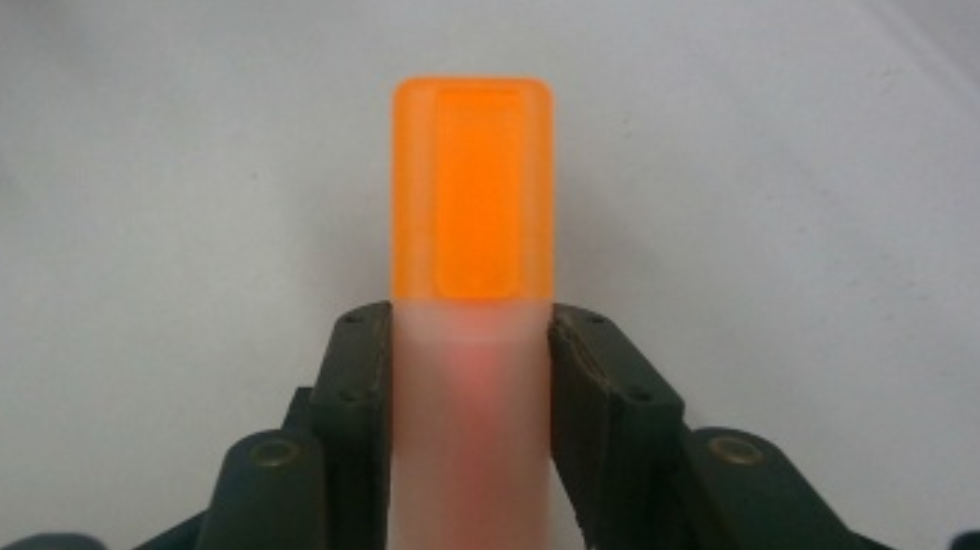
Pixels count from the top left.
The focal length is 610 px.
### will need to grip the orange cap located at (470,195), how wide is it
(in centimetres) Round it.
2 centimetres

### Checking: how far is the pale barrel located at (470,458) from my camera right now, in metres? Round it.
0.09 metres

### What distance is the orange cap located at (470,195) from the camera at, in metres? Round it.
0.08 metres

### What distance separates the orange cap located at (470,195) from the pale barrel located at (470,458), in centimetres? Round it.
4 centimetres

